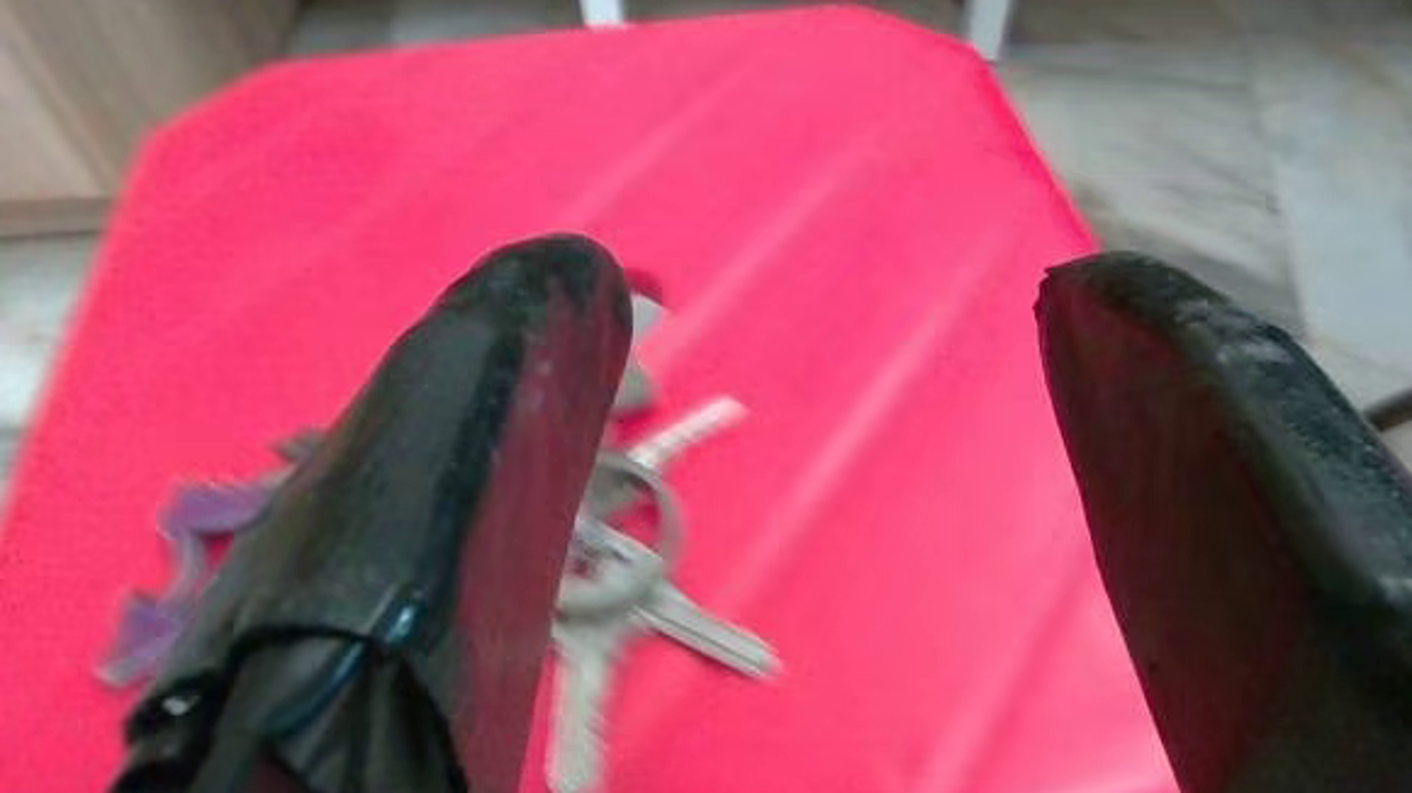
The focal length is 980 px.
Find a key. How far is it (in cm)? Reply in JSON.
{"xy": [668, 611], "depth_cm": 17.5}
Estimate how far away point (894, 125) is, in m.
0.287
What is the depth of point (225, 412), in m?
0.212
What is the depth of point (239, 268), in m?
0.244
